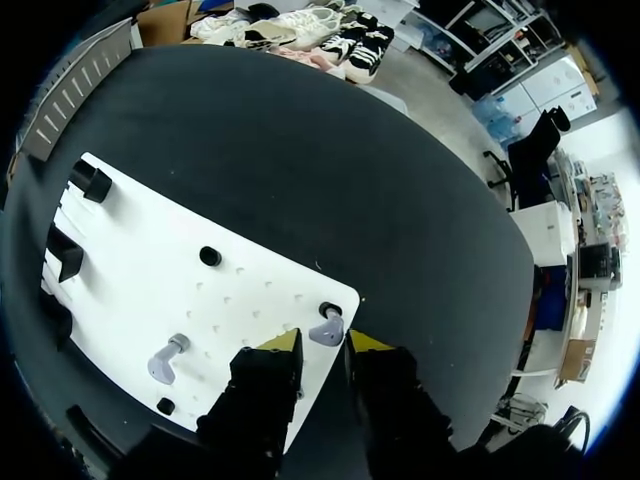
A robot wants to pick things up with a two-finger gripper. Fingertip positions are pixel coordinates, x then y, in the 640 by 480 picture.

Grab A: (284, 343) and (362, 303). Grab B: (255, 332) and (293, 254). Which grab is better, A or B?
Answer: A

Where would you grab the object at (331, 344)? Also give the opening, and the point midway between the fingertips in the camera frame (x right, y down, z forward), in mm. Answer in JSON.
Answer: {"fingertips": [[280, 349], [361, 286]], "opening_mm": 63, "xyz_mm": [-1, 41, 123]}

